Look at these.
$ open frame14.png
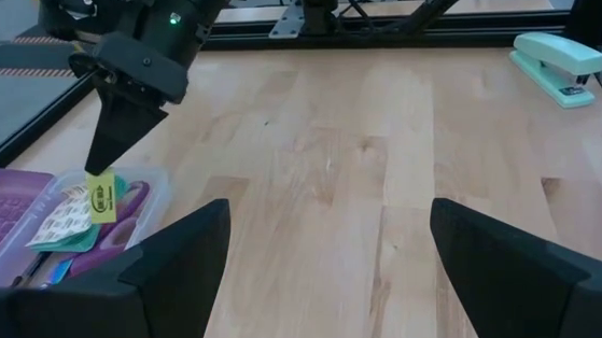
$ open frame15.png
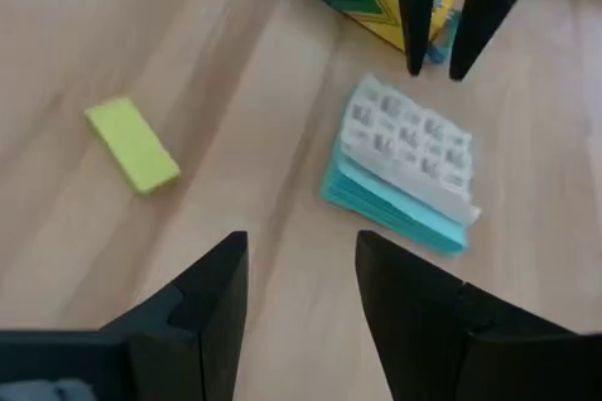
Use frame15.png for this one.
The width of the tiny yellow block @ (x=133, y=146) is 2.1 cm.
